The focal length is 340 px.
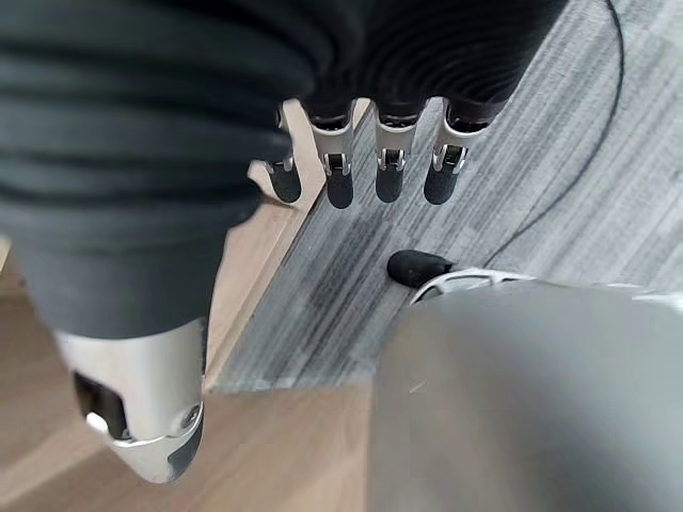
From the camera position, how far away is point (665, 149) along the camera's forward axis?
1.710 ft

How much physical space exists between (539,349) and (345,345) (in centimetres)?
51.1

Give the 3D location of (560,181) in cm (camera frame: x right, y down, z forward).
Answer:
(39.0, -15.0, 55.7)

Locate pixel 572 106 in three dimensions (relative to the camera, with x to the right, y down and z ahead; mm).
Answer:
(403, -272, 545)

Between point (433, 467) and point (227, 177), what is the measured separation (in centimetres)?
16.1

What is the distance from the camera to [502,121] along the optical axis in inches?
22.37

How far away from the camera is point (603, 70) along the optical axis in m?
0.53

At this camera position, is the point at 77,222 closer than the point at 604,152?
Yes

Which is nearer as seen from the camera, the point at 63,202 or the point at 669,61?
the point at 63,202

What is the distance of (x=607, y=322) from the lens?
0.530 feet

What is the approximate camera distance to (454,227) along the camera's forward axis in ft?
1.96

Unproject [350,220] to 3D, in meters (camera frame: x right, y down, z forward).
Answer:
(0.047, -0.099, 0.635)

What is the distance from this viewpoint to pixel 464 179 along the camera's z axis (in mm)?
588

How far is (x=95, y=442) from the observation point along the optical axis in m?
0.43

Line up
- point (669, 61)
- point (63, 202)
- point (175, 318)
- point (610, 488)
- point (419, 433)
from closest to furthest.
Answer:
1. point (63, 202)
2. point (175, 318)
3. point (610, 488)
4. point (419, 433)
5. point (669, 61)

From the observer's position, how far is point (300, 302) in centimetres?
66.8

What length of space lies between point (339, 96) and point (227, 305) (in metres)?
0.59

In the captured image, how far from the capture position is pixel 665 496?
0.339ft

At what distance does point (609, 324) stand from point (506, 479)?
9.2cm

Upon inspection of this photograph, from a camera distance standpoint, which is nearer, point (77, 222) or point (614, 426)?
point (77, 222)

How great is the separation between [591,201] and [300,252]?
505mm

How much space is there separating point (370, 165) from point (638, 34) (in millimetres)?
463

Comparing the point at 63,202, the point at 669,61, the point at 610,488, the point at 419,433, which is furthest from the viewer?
the point at 669,61
